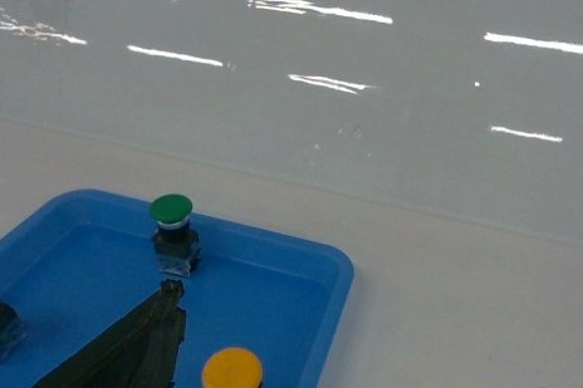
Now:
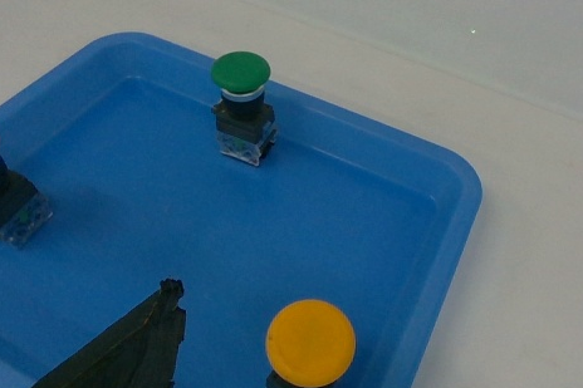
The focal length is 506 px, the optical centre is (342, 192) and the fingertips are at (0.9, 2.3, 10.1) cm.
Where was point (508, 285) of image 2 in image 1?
[381, 335]
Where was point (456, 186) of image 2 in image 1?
[336, 270]
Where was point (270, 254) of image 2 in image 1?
[203, 338]
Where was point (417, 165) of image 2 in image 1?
[307, 259]
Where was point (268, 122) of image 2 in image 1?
[194, 242]
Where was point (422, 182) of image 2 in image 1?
[313, 272]
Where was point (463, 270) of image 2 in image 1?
[346, 330]
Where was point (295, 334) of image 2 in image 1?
[221, 369]
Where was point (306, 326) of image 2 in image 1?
[228, 363]
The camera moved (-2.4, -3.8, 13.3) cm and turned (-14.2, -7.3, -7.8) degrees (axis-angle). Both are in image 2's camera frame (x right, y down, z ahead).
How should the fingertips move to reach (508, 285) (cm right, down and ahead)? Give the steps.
Match in image 1: (381, 335)
Lens distortion: small
Without the rotation = (381, 335) rotated by (14.2, 7.3, 7.8) degrees = (433, 216)
Shift in x = 433 - 508 = -75 px
Pixels from centre = 433 - 342 = 91 px
Depth = (focal length * move right - pixels from centre * move ahead) / shift = (506 * (-2.4) - 91 * 13.3) / (-75) = (-1214.4 - 1210.3) / (-75) = -2424.7 / (-75) = 32.3 cm
Right of the camera = (x - centre x) * depth / focal length = (508 - 342) * 32.3 / 506 = 10.6 cm
Down from the camera = (y - centre y) * depth / focal length = (285 - 192) * 32.3 / 506 = 5.9 cm
Offset = (right, down, depth) - fingertips = (10.6, 5.9, 32.3) - (0.9, 2.3, 10.1) = (9.7, 3.6, 22.2) cm
Would the fingertips close on that exact spot? no
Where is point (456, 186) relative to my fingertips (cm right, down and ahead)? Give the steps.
Match in image 1: (336, 270)
Lens distortion: small
Without the rotation = (336, 270) rotated by (14.2, 7.3, 7.8) degrees = (399, 147)
Shift in x = 399 - 456 = -57 px
Pixels from centre = 399 - 342 = 57 px
Depth = (focal length * move right - pixels from centre * move ahead) / shift = (506 * (-2.4) - 57 * 13.3) / (-57) = (-1214.4 - 758.1) / (-57) = -1972.5 / (-57) = 34.6 cm
Right of the camera = (x - centre x) * depth / focal length = (456 - 342) * 34.6 / 506 = 7.8 cm
Down from the camera = (y - centre y) * depth / focal length = (186 - 192) * 34.6 / 506 = -0.4 cm
Offset = (right, down, depth) - fingertips = (7.8, -0.4, 34.6) - (0.9, 2.3, 10.1) = (6.9, -2.7, 24.5) cm
Would the fingertips close on that exact spot? no
